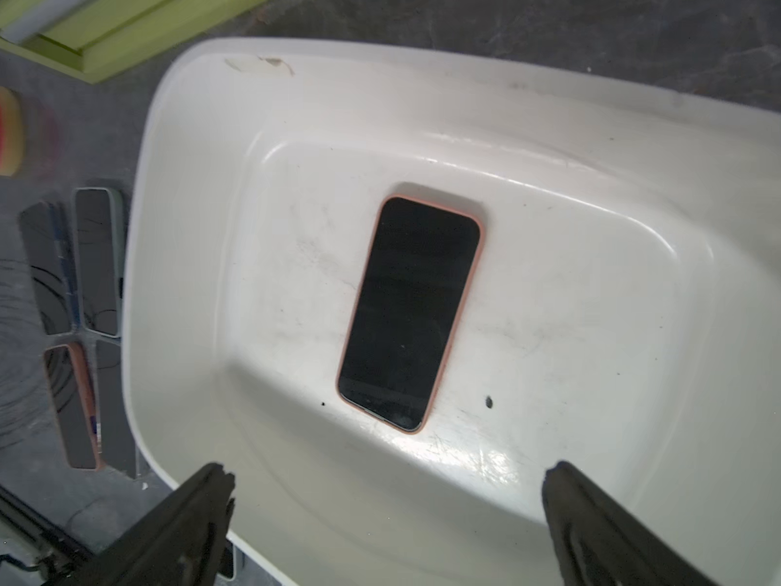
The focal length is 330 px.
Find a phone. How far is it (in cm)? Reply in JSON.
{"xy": [424, 251], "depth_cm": 21.9}
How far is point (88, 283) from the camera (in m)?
0.372
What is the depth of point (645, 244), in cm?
17.9
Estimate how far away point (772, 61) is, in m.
0.158
